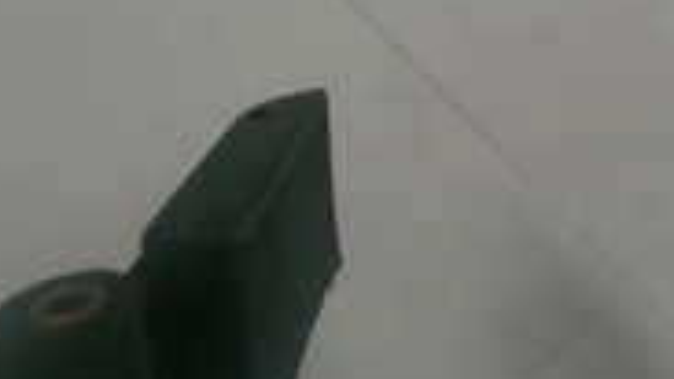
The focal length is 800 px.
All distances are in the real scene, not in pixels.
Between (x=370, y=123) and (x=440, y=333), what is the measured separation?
4.5cm

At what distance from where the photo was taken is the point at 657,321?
0.138 metres

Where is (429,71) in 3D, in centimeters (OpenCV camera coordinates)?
(2.0, -2.5, 16.7)

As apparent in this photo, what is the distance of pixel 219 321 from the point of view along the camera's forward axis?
0.073 metres

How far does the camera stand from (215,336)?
0.074 meters

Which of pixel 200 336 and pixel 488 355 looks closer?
pixel 200 336

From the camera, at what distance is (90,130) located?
6.71 inches

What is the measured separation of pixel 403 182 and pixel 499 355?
38 mm

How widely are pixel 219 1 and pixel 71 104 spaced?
3.7 centimetres

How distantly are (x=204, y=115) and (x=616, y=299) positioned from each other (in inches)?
3.49

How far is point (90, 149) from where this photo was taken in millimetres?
169

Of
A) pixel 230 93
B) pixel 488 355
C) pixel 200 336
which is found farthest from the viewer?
pixel 230 93

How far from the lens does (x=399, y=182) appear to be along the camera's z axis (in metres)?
0.157

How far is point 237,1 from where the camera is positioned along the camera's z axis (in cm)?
18.1

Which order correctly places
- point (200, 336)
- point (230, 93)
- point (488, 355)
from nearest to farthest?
point (200, 336), point (488, 355), point (230, 93)

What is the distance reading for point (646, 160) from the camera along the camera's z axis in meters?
0.152

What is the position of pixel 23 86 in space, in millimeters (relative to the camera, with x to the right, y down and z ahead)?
(-63, -22, 177)

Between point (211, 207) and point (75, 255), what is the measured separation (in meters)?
0.090

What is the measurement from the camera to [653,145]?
153mm

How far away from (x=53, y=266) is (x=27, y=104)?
0.037 meters

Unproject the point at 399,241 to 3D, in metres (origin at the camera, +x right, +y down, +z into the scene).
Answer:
(0.012, 0.009, 0.151)

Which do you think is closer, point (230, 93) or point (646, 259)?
point (646, 259)
